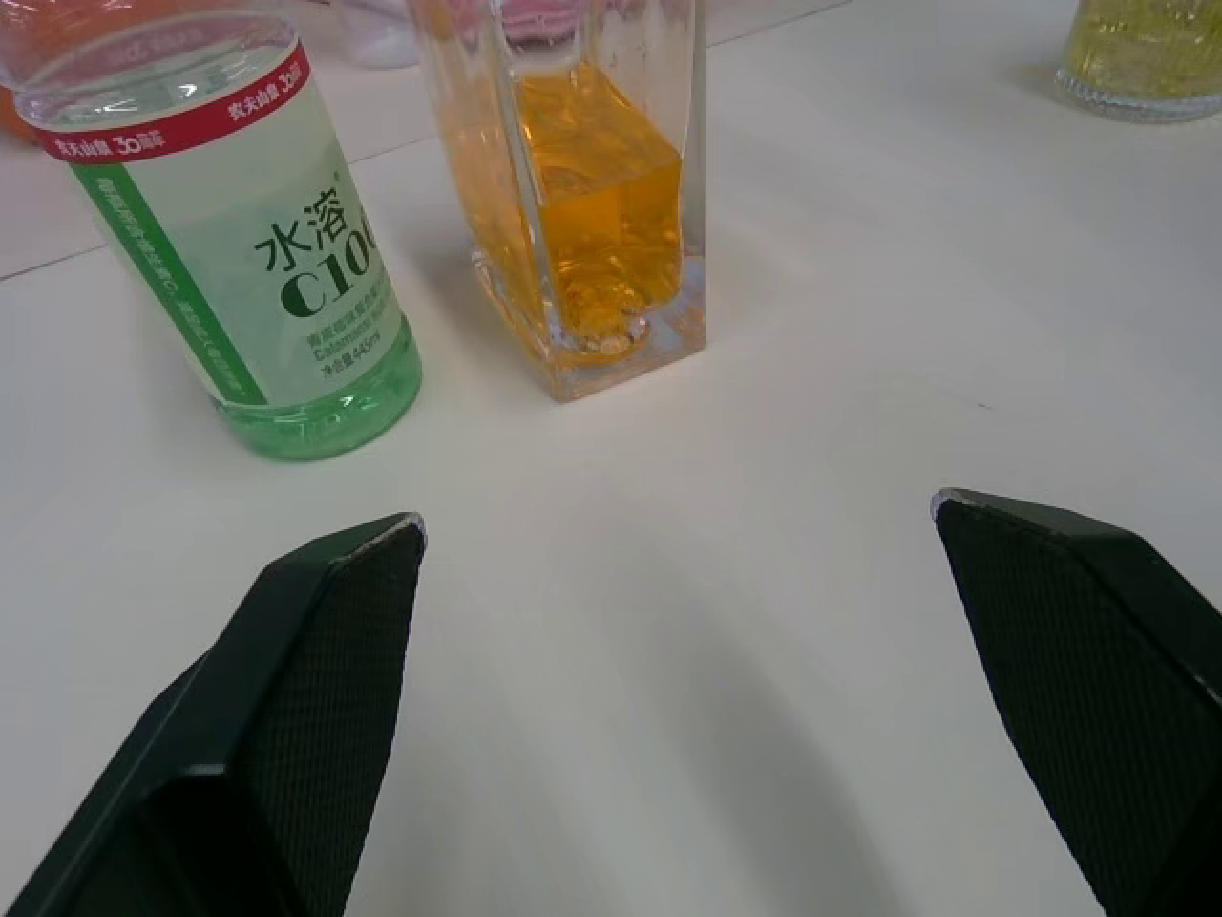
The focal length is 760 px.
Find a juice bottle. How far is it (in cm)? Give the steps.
Location: (251, 232)
Opposite edges: (125, 263), (329, 126)
Size in the image = √((329 - 125)² + (263 - 126)²) = 246 px
True size ≈ 6.0 cm
Depth = focal length · true size / size in the image = 760 · 6.0 / 246 = 18.5 cm
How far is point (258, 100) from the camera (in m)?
0.160
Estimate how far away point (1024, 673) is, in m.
0.081
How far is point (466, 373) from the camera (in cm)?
24.2
